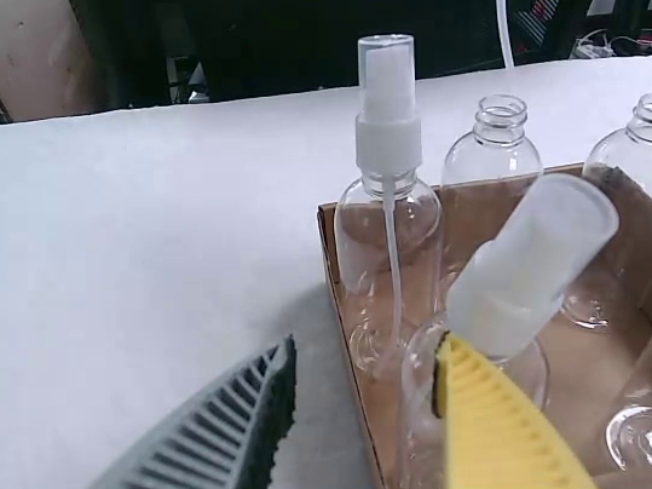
What's the distance between the spot at pixel <58, 442> and the spot at pixel <305, 96>? Use m.

Around 0.334 meters.

The spot at pixel <1, 368> is how far from the camera? Use m.

Around 0.287 meters.

Taking 0.07 meters as the threshold, is the spot at pixel <575, 472> beyond it from the camera?

Yep.

